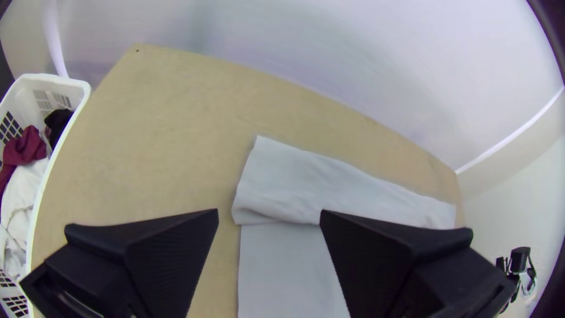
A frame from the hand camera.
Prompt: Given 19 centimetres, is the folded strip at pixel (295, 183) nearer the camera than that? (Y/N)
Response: N.

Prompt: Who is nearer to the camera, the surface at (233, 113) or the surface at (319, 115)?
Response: The surface at (233, 113).

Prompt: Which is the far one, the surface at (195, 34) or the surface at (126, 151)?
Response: The surface at (195, 34).

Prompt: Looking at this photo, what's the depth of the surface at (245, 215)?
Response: 26.1 centimetres.

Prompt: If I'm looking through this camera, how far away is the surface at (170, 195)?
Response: 23.9 centimetres.

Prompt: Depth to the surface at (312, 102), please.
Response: 40.8 centimetres.

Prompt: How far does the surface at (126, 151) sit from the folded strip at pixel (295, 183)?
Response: 25.6 centimetres.

